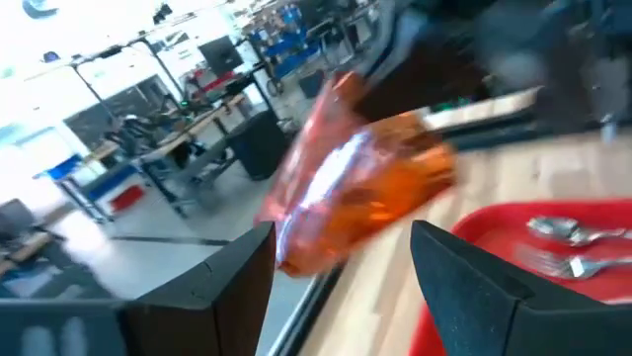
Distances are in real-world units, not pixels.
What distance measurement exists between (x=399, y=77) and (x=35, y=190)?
5431 millimetres

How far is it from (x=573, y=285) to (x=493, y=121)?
1.079ft

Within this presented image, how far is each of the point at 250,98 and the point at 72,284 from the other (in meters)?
2.73

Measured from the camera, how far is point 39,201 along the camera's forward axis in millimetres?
4141

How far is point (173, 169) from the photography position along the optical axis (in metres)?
3.34

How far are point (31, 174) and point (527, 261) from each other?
17.925 feet

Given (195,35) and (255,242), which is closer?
(255,242)

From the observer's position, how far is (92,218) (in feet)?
15.07

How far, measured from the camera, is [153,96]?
4169mm

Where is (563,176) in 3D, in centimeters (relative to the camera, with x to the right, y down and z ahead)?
(30.5, -0.6, 39.4)

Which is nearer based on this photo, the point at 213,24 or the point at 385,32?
the point at 385,32

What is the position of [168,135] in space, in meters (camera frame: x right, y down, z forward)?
(-1.723, -0.518, 3.664)

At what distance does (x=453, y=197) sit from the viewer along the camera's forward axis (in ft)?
1.52

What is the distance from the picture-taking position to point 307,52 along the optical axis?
5.02 metres

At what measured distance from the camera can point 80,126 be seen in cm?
425.1

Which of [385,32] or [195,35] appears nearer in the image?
[385,32]

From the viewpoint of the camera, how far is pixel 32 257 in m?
2.44
